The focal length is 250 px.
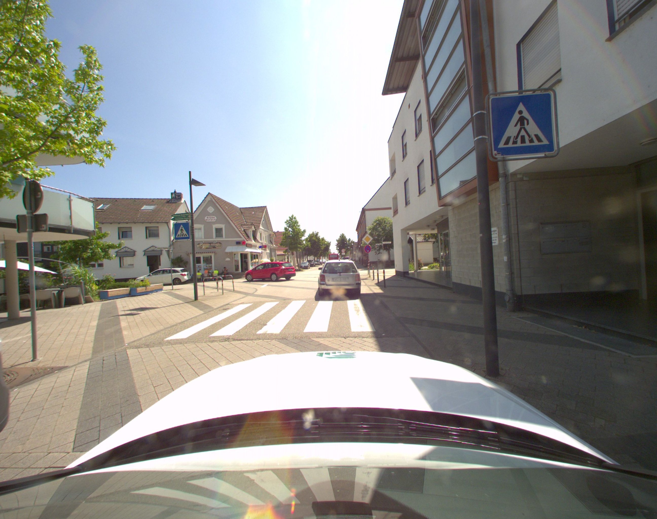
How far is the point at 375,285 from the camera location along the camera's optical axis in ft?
42.1

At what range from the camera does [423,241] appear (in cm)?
3287

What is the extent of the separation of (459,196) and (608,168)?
10.3 feet

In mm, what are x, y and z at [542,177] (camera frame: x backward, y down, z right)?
(-5691, -1832, 4846)

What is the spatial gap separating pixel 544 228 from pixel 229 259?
26.9 meters

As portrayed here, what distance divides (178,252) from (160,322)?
73.1ft

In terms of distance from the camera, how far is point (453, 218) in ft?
28.9

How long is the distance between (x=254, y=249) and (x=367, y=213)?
19.4m

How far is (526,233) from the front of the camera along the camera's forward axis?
5.71m

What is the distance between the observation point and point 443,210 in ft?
34.0

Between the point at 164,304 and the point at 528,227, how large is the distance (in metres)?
12.2

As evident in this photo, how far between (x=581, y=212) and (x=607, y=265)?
52.9 inches

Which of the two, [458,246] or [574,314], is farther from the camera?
[458,246]

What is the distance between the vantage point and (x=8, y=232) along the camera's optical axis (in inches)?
290

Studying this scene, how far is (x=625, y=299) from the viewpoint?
18.2 ft

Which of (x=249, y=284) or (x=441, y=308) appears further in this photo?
(x=249, y=284)

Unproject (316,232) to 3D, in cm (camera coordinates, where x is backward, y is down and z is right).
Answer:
(-6436, -656, -419)

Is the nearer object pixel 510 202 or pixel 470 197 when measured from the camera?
pixel 510 202

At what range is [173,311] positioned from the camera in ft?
27.5

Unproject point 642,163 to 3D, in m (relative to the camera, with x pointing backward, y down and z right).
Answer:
(-5.58, -2.13, 7.04)

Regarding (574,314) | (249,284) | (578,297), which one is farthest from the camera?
(249,284)

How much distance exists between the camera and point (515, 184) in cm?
573

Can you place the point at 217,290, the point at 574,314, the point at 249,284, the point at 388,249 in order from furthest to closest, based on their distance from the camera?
the point at 388,249, the point at 249,284, the point at 217,290, the point at 574,314
